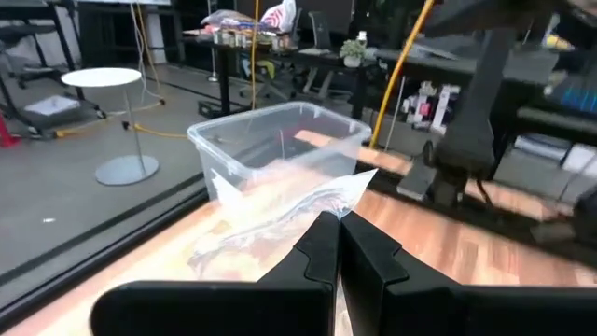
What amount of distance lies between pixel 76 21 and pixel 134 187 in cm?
282.7

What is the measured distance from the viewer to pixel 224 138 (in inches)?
20.25

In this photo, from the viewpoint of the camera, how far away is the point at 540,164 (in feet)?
8.428

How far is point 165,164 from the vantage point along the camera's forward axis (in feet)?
7.362

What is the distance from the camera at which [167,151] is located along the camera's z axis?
2421 millimetres

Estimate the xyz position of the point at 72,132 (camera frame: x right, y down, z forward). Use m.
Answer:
(-1.954, -0.331, 2.547)

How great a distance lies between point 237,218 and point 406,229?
0.947 ft

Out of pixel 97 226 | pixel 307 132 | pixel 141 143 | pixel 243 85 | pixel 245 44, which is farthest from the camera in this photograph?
pixel 243 85

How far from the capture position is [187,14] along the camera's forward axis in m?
4.097

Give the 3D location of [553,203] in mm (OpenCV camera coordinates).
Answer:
(508, 66, 600)

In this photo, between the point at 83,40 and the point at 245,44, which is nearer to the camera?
the point at 245,44

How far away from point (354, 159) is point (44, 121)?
3025 mm

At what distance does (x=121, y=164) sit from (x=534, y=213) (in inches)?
93.06

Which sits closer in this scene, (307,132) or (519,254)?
(519,254)

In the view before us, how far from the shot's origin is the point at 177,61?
15.914ft

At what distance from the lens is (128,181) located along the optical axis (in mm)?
1995

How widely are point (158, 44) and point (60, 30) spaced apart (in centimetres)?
199.6

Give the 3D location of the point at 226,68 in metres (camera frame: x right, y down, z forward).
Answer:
(-0.716, -0.975, 2.871)

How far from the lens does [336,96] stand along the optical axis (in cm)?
300.1

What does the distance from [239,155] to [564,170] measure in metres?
3.034

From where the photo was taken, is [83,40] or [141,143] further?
[83,40]

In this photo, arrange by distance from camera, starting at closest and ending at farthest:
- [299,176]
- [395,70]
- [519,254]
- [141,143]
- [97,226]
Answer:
[299,176]
[519,254]
[395,70]
[97,226]
[141,143]

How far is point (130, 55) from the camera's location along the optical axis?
13.461 feet
